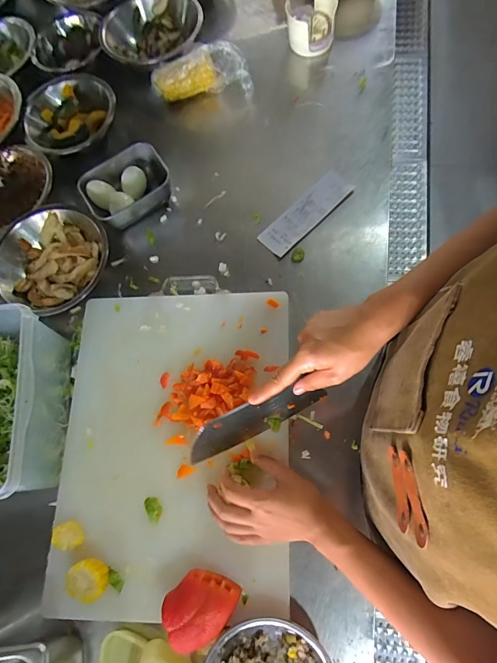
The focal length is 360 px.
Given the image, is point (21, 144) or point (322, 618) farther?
point (21, 144)

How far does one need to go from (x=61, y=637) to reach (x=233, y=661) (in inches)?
8.93

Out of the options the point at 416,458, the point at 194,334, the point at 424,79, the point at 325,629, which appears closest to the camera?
the point at 416,458

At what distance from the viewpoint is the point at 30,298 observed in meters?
0.602

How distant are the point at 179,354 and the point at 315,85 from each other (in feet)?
1.746

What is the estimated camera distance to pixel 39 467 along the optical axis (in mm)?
478

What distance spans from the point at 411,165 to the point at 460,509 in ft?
5.289

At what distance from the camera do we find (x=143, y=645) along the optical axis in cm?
38.5

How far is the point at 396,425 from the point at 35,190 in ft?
2.330

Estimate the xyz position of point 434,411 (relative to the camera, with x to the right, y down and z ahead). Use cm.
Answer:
(11.5, 5.1, 20.8)

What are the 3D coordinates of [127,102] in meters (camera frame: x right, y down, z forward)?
(-0.219, -0.408, 0.782)

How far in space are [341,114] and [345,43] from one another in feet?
0.468

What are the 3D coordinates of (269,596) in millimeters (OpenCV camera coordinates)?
(26, 326, 393)

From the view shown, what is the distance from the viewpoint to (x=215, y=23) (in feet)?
2.642

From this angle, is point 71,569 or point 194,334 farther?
point 194,334

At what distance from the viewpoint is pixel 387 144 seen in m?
0.631

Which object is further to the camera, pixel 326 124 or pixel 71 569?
pixel 326 124

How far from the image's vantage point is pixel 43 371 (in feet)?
1.682

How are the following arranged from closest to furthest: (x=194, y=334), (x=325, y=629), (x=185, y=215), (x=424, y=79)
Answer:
(x=325, y=629) < (x=194, y=334) < (x=185, y=215) < (x=424, y=79)

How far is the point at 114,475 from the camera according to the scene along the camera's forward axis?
0.466 metres

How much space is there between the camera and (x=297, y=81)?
0.728 m

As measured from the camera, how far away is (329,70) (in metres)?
0.699

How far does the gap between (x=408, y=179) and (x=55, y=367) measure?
4.774ft
